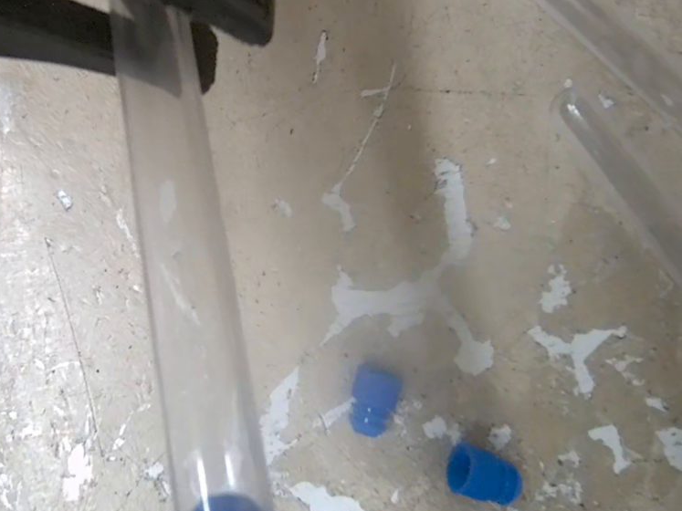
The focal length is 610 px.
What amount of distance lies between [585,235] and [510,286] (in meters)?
0.031

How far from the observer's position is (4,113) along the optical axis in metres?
0.214

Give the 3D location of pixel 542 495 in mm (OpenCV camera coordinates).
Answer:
(67, 78, 230)

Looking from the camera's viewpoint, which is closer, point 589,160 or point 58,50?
point 58,50

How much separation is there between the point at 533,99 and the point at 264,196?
3.99 inches

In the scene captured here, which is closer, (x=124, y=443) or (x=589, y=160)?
(x=124, y=443)

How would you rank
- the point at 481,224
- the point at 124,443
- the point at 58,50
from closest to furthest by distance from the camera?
the point at 58,50
the point at 124,443
the point at 481,224

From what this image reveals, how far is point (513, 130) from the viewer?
23.8 cm

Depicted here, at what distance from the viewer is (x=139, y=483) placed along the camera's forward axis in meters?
0.212

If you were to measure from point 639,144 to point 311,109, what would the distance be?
0.379ft

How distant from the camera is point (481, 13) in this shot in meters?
0.239

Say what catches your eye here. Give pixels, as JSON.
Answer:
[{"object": "tube", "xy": [190, 290]}]

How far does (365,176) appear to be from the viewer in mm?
230

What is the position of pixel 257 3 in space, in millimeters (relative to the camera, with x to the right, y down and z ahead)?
(-17, -46, 120)

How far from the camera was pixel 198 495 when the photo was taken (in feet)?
0.281

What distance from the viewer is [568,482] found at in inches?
9.10

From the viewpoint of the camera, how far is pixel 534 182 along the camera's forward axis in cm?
23.7

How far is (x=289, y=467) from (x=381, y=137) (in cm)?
11.6
